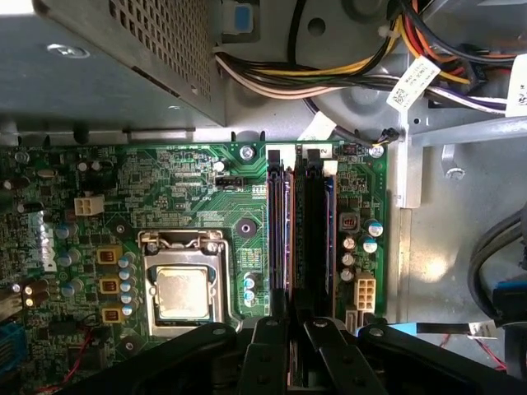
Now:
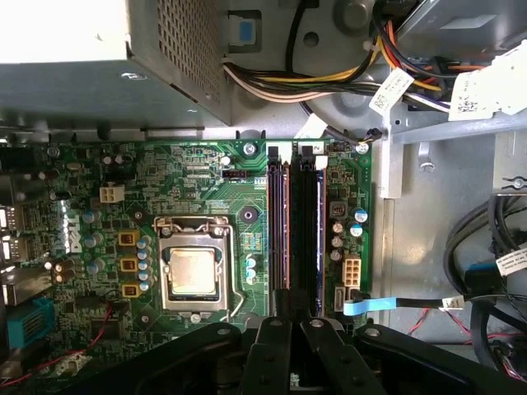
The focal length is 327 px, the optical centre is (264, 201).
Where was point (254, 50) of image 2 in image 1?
[252, 39]
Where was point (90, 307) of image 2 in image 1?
[67, 333]
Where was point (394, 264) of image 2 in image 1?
[411, 282]
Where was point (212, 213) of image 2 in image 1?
[204, 226]
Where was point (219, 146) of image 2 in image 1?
[212, 149]
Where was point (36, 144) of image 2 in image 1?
[3, 148]
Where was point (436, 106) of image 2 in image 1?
[464, 102]
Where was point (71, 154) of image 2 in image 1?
[42, 159]
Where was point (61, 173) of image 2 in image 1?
[32, 181]
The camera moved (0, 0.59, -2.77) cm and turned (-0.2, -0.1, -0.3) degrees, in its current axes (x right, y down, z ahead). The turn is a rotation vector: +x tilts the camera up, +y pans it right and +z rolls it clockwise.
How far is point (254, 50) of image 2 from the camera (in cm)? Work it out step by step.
Same point in image 1: (252, 39)
Lens distortion: small
With the camera's turn undone = (252, 39) rotated by (0.2, 0.1, 0.3) degrees = (253, 38)
Disparity in y = 38 - 50 = -12 px
Pixels from centre = 38 - 201 = -163 px
Depth = (focal length * move down - pixels from centre * move ahead) / disparity = (327 * 0.59 - (-163) * (-2.77)) / (-12) = (192.93 - 451.51) / (-12) = -258.58 / (-12) = 21.5 cm
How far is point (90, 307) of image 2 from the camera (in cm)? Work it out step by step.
Same point in image 1: (67, 333)
Lens distortion: small
With the camera's turn undone = (67, 333) rotated by (0.2, 0.1, 0.3) degrees = (67, 331)
Disparity in y = 331 - 307 = 24 px
Pixels from centre = 331 - 201 = 130 px
Depth = (focal length * move down - pixels from centre * move ahead) / disparity = (327 * 0.59 - 130 * (-2.77)) / 24 = (192.93 - (-360.1)) / 24 = 553.03 / 24 = 23.0 cm
